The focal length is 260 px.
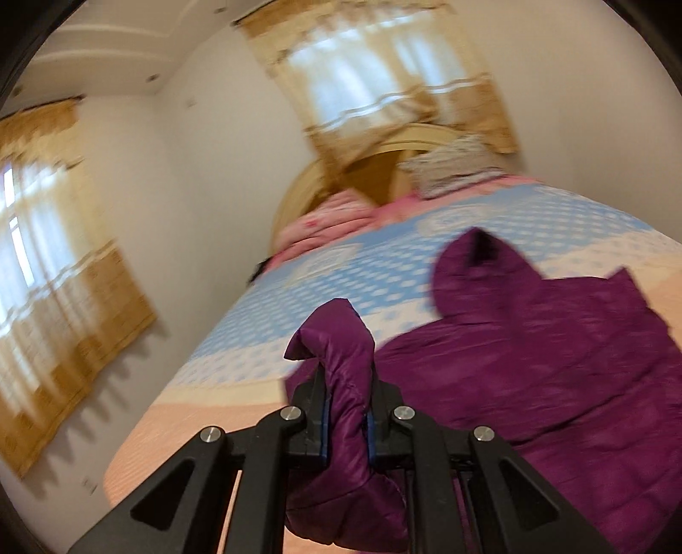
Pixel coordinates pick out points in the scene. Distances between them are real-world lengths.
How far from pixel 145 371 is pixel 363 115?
6.924 feet

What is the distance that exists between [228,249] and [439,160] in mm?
1800

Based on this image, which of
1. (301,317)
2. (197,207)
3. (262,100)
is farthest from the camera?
(197,207)

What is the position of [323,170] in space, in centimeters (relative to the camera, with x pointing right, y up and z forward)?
(-13.4, 83.6, 163.9)

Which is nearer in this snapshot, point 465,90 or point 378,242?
point 378,242

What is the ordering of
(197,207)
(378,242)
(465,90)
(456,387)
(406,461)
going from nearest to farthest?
(406,461) < (456,387) < (378,242) < (465,90) < (197,207)

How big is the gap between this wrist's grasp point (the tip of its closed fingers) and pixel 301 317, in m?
0.60

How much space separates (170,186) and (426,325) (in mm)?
2187

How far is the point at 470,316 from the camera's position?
395 millimetres

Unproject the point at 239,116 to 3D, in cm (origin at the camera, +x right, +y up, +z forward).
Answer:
(-80.3, 136.8, 157.0)

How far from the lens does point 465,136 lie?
1.33 m

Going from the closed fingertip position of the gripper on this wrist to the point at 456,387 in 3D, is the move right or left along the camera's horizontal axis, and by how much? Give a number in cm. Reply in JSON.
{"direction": "right", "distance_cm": 14.2}

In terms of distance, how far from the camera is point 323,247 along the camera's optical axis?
134.3cm

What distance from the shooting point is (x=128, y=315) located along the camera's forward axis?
1.16m

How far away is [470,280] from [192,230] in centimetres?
207.5

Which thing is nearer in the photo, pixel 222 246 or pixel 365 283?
pixel 365 283

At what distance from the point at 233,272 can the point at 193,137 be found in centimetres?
130.0

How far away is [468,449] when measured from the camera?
0.06 meters

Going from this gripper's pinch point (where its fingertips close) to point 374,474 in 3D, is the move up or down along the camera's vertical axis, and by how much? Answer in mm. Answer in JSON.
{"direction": "down", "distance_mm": 24}

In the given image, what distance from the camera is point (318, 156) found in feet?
5.18

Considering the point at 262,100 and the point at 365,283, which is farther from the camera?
the point at 262,100

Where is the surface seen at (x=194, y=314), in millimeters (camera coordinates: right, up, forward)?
(-1097, -149, 1714)

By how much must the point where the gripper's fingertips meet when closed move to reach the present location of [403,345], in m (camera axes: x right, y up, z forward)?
(0.097, -0.048, 0.278)

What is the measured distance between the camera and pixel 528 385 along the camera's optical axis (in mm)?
238

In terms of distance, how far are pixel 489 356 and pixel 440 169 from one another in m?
1.36

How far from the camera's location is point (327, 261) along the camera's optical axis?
1.09m

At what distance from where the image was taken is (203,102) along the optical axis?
152.4 centimetres
